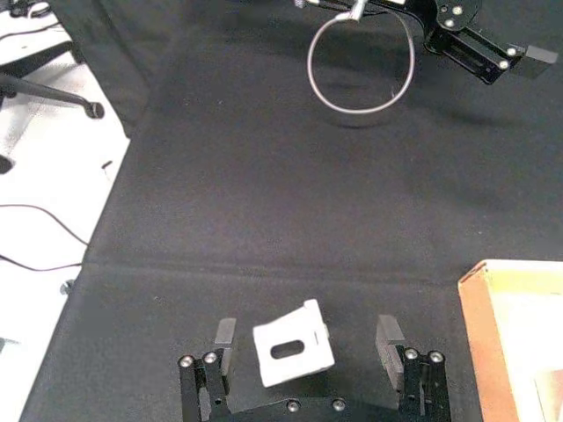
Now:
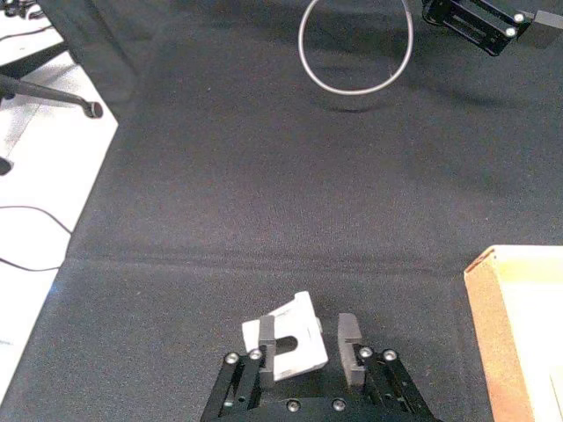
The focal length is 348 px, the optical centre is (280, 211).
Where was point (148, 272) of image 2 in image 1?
[164, 278]
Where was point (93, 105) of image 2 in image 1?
[95, 105]
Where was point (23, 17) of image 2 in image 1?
[25, 15]
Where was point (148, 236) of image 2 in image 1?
[163, 244]
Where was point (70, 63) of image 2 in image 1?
[72, 63]
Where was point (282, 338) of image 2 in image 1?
[290, 342]
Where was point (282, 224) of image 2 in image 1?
[290, 234]
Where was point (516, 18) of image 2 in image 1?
[509, 51]
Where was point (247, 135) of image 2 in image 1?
[257, 149]
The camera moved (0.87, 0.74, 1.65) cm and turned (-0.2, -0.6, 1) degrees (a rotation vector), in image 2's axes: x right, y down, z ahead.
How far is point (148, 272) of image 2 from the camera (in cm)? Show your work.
Match in image 1: (164, 278)
Lens distortion: small
Without the rotation = (164, 278) rotated by (0.2, 0.6, -1) degrees = (169, 278)
Disparity in x = 169 - 148 = 21 px
Pixels from centre = 169 - 280 = -111 px
Depth = (focal length × move right - pixels from centre × move ahead) / disparity = (348 × 0.87 - (-111) × 1.65) / 21 = (302.76 - (-183.15)) / 21 = 485.91 / 21 = 23.1 cm
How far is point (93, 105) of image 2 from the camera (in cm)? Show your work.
Match in image 1: (95, 105)
Lens distortion: small
Without the rotation = (95, 105) rotated by (0.2, 0.6, -1) degrees = (98, 107)
Disparity in x = 98 - 93 = 5 px, too small to triangulate
Estimated depth ≈ 139.1 cm
